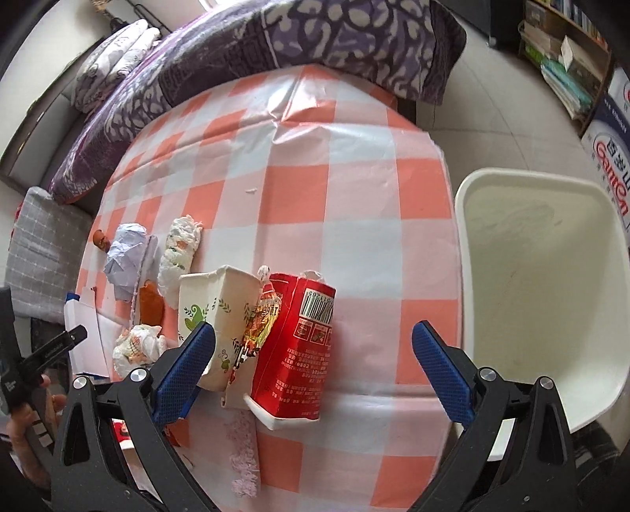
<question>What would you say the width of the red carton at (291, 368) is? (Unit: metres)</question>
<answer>0.037 m.</answer>
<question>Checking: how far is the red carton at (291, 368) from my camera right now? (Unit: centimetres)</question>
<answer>11.8 cm.</answer>
